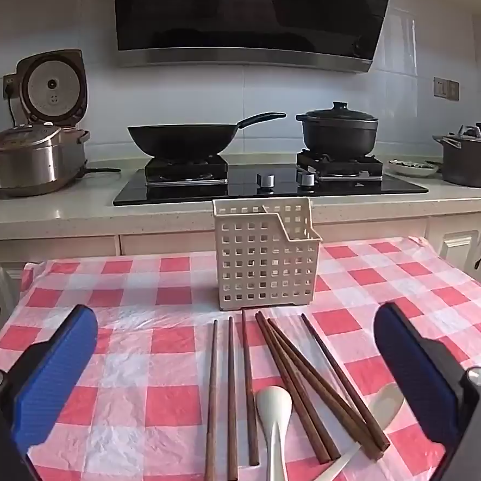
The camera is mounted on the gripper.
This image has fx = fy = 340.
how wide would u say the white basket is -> 140 mm
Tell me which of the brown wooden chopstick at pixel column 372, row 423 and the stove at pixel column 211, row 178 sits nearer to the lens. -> The brown wooden chopstick
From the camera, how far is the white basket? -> 447 mm
